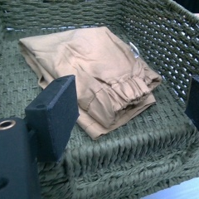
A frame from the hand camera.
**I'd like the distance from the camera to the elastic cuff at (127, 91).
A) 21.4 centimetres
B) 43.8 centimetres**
A

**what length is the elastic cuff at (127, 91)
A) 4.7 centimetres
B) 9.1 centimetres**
A

